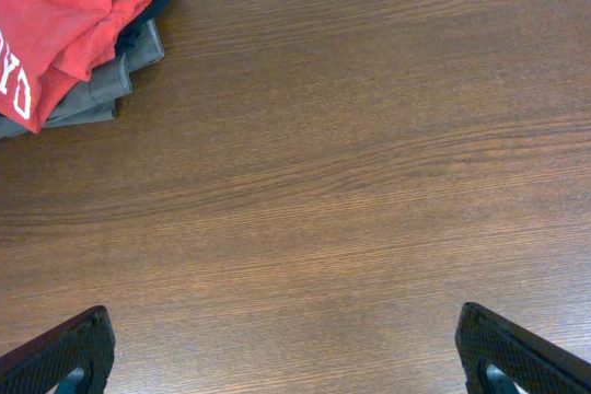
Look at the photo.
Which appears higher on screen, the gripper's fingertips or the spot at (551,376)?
the gripper's fingertips

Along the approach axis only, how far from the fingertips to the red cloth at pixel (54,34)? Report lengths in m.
about 0.28m

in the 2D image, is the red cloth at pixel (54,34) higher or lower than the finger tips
higher

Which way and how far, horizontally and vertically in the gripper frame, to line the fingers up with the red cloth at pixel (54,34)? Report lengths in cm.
left: 21cm, up: 6cm

